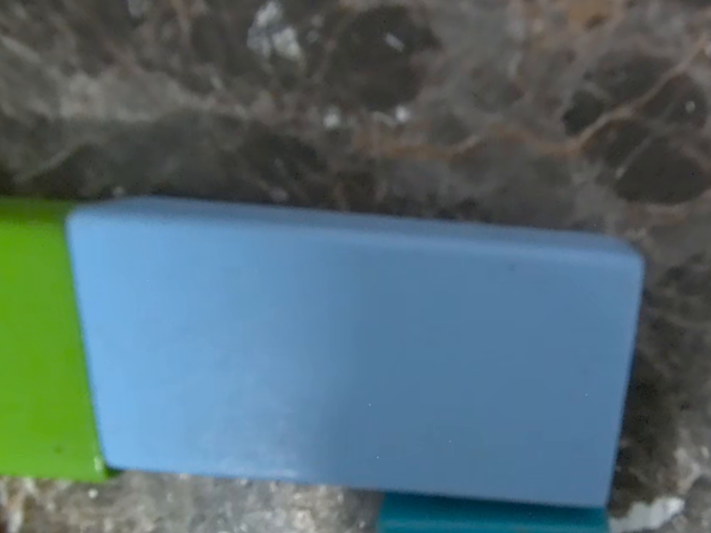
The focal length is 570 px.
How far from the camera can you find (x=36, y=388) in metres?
0.073

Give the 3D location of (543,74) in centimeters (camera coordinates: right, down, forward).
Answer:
(2.2, -2.1, 6.7)

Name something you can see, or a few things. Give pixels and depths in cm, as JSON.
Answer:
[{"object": "light blue block", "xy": [361, 352], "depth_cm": 6.4}]

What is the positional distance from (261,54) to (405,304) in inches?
1.32

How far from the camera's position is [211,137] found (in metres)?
0.078

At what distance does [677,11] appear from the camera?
0.205 ft

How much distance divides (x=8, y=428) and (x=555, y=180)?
0.228 ft

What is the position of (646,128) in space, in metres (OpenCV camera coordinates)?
(0.035, -0.015, 0.065)

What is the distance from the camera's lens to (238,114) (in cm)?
7.7

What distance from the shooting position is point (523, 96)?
68 millimetres

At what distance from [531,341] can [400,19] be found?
38 millimetres

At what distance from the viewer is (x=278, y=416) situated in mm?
67

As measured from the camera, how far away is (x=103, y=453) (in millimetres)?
73

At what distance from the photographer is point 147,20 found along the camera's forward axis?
0.077 m

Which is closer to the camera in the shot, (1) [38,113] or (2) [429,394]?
(2) [429,394]

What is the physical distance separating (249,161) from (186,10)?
16 mm
